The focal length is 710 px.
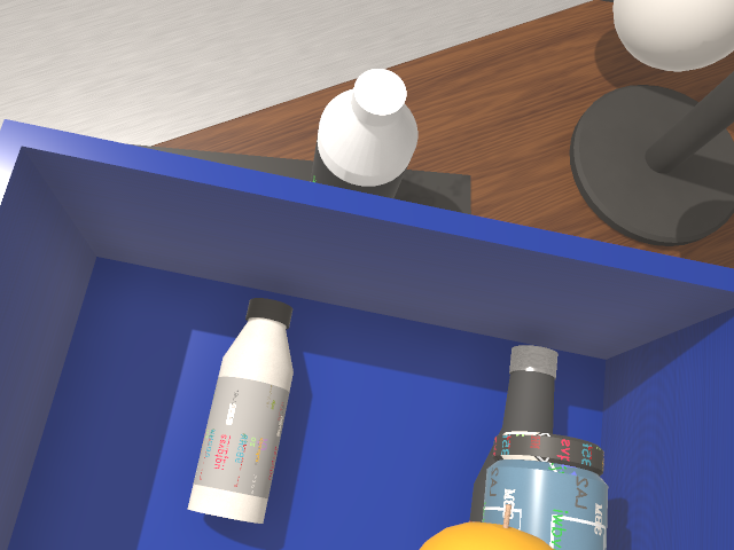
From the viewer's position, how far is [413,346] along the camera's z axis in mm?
507

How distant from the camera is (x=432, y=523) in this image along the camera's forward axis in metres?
0.473

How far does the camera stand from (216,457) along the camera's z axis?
16.64 inches

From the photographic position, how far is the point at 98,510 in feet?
1.457

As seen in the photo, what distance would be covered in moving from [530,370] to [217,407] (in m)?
0.203

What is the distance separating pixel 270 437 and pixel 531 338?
197 millimetres

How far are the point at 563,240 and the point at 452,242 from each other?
0.055m

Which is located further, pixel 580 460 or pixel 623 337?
pixel 623 337

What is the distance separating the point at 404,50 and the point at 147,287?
0.993 m

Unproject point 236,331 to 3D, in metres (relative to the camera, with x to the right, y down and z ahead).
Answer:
(-0.092, 0.040, 0.492)

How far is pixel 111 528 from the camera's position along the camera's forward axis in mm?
442

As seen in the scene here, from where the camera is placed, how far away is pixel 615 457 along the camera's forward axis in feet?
1.578

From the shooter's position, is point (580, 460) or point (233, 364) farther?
point (233, 364)

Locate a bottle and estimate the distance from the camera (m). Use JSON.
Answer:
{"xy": [246, 418], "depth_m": 0.429}

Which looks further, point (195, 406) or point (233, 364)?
point (195, 406)

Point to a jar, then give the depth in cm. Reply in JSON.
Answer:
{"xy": [549, 488], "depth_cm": 36.8}

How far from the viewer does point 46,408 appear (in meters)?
0.451

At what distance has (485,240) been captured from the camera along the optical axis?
35.6 centimetres

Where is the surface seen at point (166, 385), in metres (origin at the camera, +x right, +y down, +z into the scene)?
(-0.137, 0.076, 0.474)
